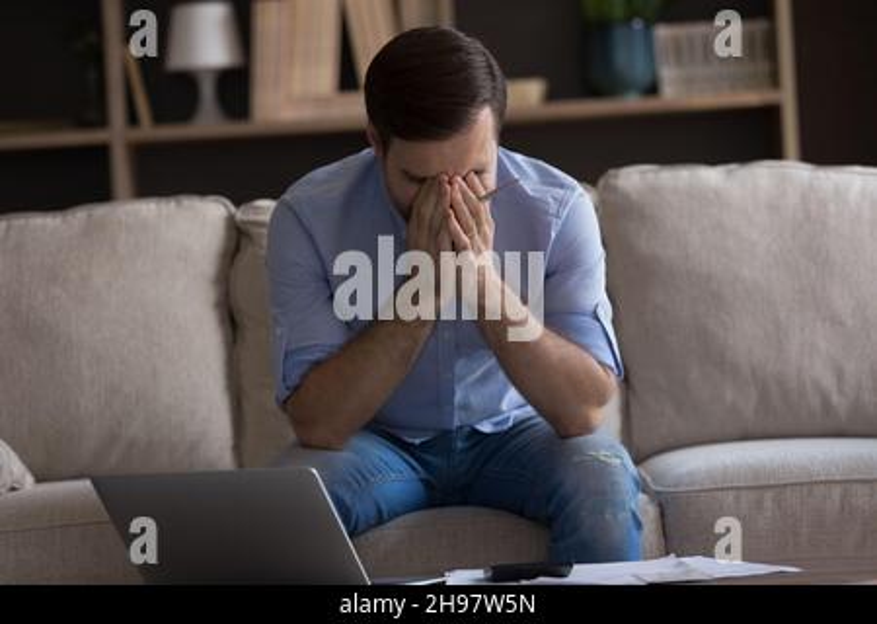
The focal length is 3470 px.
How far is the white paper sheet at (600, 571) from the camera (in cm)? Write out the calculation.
Opposite edges: (446, 580), (776, 565)
True span ≈ 29.5 cm
Apparent span = sqrt((776 - 446)^2 + (580 - 565)^2) = 330 px
Depth = focal length * true span / apparent span = 3470 * 29.5 / 330 = 310.2 cm
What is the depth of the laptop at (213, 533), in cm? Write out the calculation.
Opposite edges: (92, 479), (367, 584)
True span ≈ 27.0 cm
Apparent span = sqrt((367 - 92)^2 + (584 - 479)^2) = 294 px
Depth = focal length * true span / apparent span = 3470 * 27.0 / 294 = 318.7 cm
